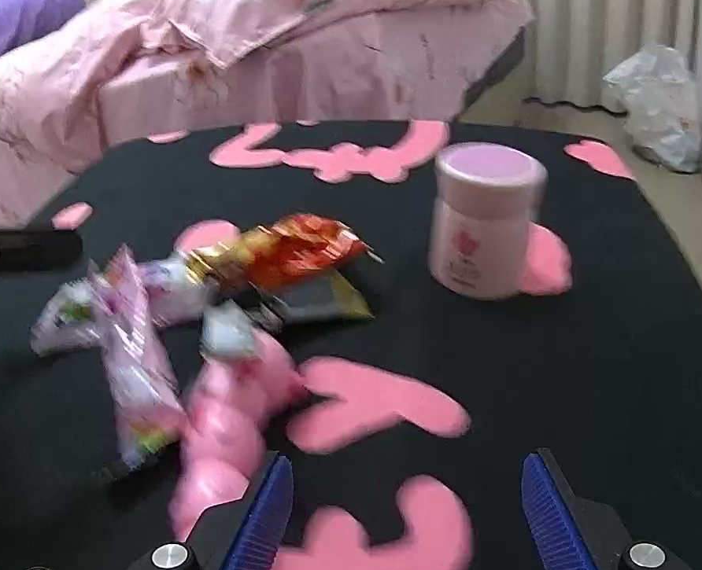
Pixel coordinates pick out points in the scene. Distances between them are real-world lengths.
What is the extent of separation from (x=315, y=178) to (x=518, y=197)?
0.626 ft

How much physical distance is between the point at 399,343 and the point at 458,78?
83.2 centimetres

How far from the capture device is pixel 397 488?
16.3 centimetres

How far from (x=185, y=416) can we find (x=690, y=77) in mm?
1817

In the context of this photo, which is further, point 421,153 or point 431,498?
point 421,153

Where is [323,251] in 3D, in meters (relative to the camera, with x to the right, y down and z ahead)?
(-0.013, -0.016, 0.236)

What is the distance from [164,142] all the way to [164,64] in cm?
20.2

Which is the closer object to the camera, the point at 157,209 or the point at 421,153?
the point at 157,209

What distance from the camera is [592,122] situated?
180.3 cm

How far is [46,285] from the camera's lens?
294mm

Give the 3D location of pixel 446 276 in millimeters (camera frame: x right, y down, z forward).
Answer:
(49, -5, 249)

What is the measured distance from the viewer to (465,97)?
0.961 metres

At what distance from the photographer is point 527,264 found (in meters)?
0.263

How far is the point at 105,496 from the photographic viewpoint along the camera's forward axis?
166 mm

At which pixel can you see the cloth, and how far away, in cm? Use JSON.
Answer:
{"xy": [642, 362], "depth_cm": 19.7}

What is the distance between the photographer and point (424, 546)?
0.144 m

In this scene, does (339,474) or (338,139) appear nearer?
(339,474)

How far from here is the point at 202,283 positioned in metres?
0.240
